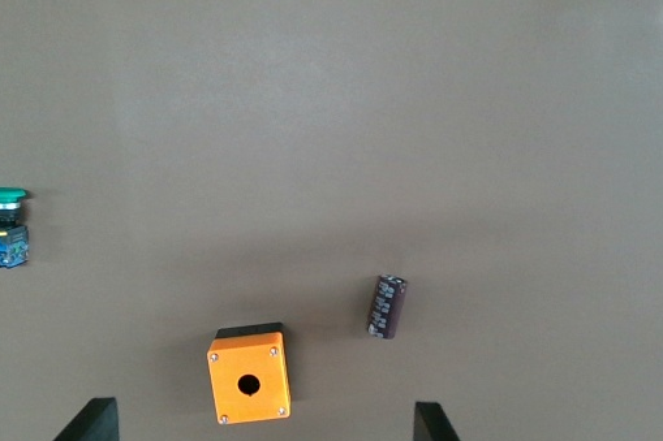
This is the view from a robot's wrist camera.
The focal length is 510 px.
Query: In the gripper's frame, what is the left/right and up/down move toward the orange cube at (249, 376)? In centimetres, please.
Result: Go 4.1 centimetres to the left and 12.5 centimetres down.
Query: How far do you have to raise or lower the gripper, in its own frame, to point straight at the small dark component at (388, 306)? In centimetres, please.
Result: The gripper should go 5.9 centimetres down.
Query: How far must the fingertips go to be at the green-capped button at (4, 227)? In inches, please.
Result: Roughly 17.5 inches.
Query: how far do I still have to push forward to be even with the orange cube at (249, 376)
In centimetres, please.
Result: Around 32.8 centimetres forward.
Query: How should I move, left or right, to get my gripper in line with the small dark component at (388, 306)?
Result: Right, that's it.
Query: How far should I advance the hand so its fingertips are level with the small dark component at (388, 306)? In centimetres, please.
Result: About 35.0 centimetres along the axis.
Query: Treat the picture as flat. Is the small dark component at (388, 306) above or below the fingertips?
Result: The small dark component at (388, 306) appears above the fingertips in the picture.
